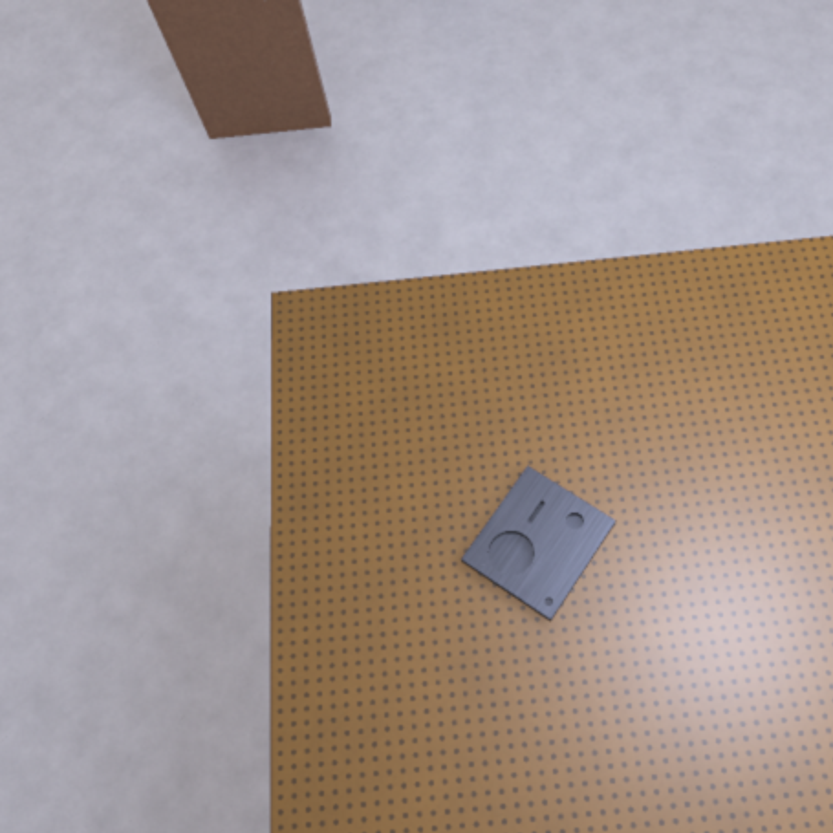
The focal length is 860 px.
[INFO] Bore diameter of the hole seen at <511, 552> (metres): 0.042
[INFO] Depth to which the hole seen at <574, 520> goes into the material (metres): 0.008
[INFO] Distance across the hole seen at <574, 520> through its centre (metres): 0.016
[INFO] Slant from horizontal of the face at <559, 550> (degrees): 0
